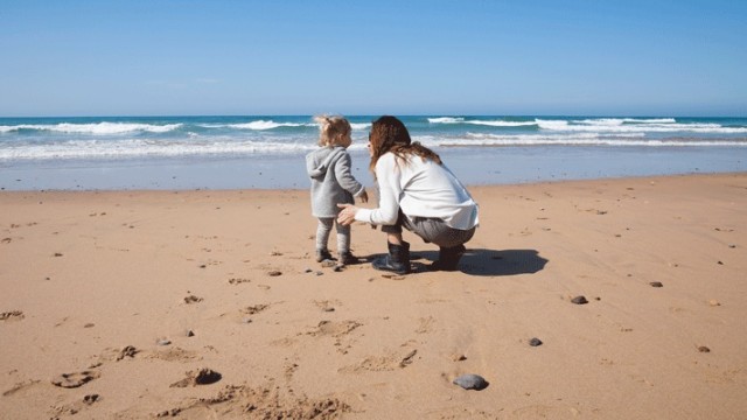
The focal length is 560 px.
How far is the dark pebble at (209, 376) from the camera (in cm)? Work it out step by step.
Endpoints: (194, 378), (221, 378)
Real size ≈ 13.6 cm
Size in the image = 221 − 194 = 27 px
Depth = focal length × real size / size in the image = 560 × 13.6 / 27 = 282.1 cm
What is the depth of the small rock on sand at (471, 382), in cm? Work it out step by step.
Endpoints: (453, 380), (489, 383)
Real size ≈ 17.2 cm
Size in the image = √((489 − 453)² + (383 − 380)²) = 36 px
Depth = focal length × real size / size in the image = 560 × 17.2 / 36 = 267.6 cm
